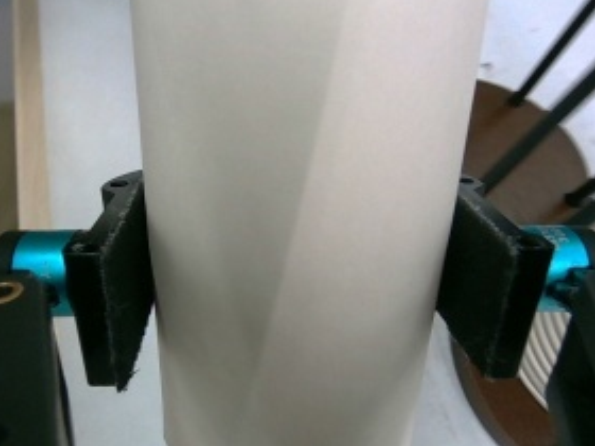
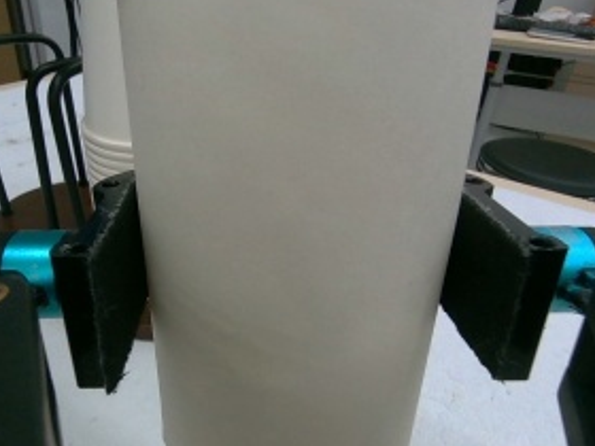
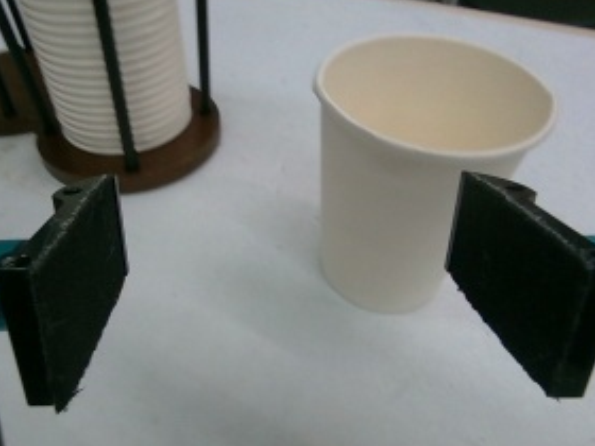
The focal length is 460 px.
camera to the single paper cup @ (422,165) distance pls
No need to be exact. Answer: Around 13 cm
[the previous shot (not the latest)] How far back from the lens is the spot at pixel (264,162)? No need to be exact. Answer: Around 6 cm
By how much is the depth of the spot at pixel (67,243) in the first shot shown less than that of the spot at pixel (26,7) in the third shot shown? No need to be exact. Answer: 12 cm
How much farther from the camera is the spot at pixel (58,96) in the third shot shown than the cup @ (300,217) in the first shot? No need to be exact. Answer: 16 cm
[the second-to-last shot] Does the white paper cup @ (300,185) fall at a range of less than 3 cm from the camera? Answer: No
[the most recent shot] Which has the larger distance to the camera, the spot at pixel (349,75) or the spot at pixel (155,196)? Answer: The spot at pixel (155,196)
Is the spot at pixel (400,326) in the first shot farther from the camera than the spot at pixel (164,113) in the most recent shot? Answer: No
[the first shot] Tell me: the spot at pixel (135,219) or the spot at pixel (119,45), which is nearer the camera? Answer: The spot at pixel (135,219)
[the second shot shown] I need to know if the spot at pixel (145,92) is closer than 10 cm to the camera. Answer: Yes
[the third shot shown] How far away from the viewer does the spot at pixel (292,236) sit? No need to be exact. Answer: Around 22 cm
